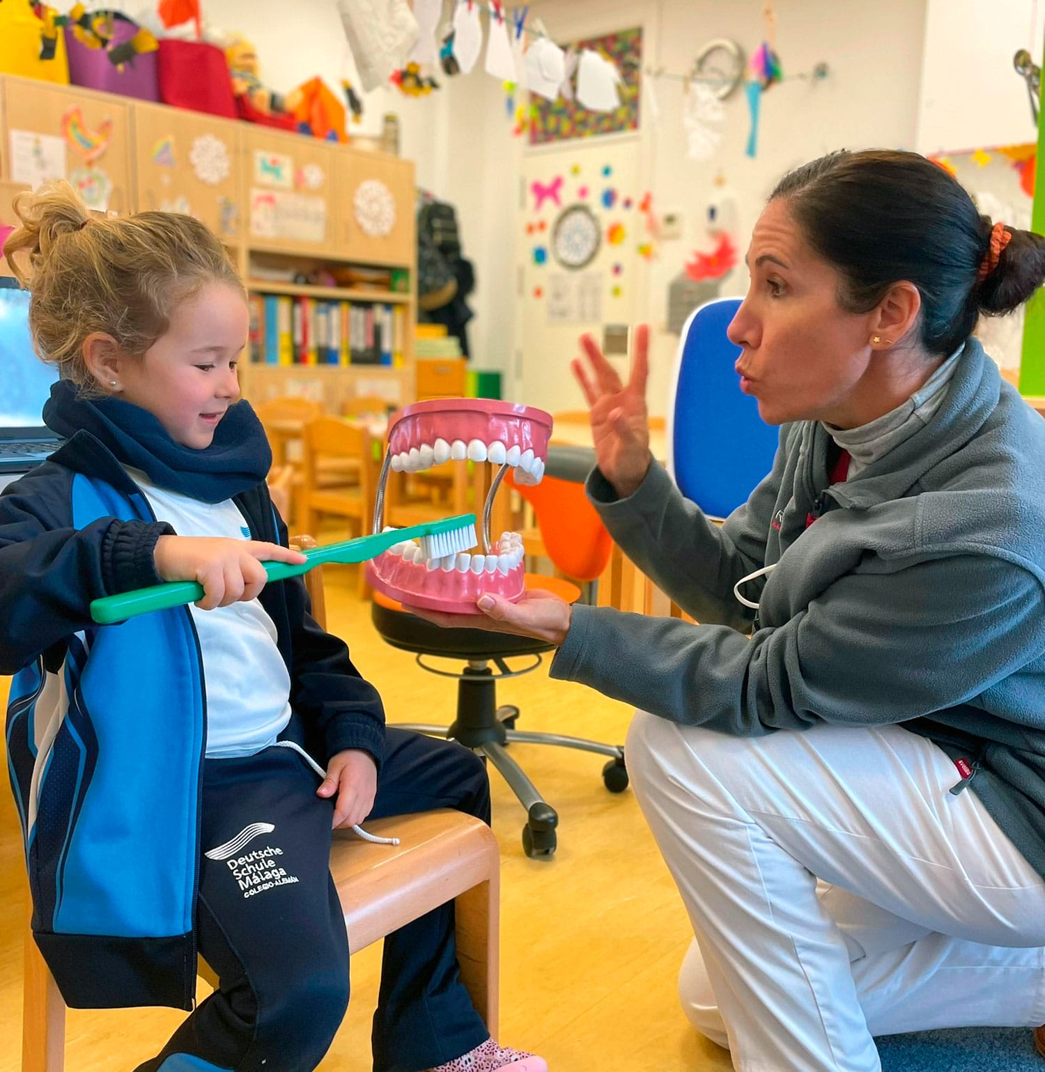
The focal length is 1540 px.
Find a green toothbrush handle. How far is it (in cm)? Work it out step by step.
Location: (274, 572)
Opposite edges: (91, 614), (474, 517)
Apparent span = √((474 − 91)² + (614 − 517)²) = 395 px
Physical span ≈ 28.9 cm
Distance = focal length × physical span ÷ apparent span = 1540 × 28.9 ÷ 395 = 112.7 cm
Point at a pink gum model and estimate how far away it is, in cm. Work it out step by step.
Location: (459, 444)
Opposite edges: (433, 609), (483, 399)
Apparent span = √((483 − 433)² + (609 − 399)²) = 216 px
Physical span ≈ 19.4 cm
Distance = focal length × physical span ÷ apparent span = 1540 × 19.4 ÷ 216 = 138.3 cm
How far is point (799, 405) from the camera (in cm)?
134.6
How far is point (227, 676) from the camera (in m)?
1.272
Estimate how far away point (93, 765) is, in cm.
118.5
